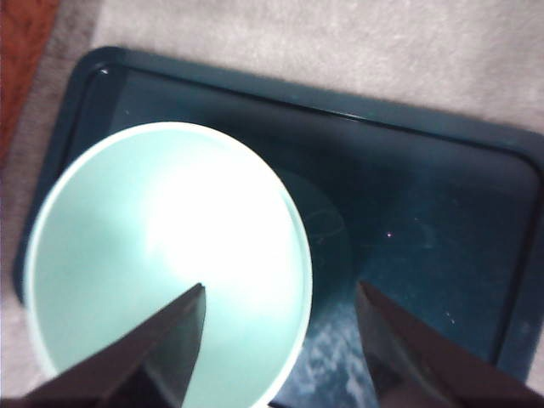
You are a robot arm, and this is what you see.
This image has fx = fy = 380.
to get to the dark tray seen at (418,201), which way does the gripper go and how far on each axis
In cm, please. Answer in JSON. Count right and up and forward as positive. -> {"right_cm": 6.3, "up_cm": 0.9, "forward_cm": 5.9}
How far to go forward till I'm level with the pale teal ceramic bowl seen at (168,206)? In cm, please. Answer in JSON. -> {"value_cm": 7.6}
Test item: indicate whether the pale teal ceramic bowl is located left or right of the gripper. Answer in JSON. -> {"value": "left"}
